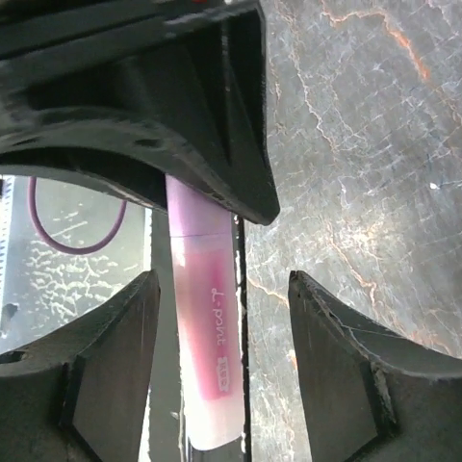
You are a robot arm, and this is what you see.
- side offset the pink pen near (200, 218): Left 0.8cm
